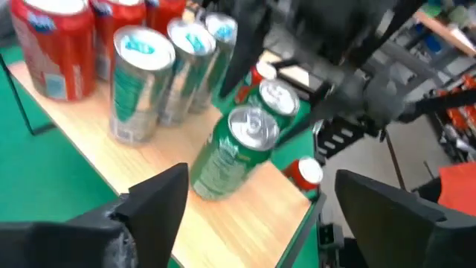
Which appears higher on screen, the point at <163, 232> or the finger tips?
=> In the frame, the finger tips appear higher than the point at <163, 232>.
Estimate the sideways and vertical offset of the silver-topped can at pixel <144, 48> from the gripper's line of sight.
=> 3.8in left and 2.2in up.
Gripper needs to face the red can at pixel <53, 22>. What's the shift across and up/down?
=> Shift 6.9in left and 3.1in up.
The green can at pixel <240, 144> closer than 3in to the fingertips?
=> no
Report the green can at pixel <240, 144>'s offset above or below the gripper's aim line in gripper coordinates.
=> Move 1.0in down.
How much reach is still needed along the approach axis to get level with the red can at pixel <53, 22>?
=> About 5.3in, forward only.
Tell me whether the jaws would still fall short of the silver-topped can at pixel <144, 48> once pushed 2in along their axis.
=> yes
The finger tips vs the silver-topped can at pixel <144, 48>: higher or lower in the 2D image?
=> In the 2D image, the finger tips appear lower than the silver-topped can at pixel <144, 48>.
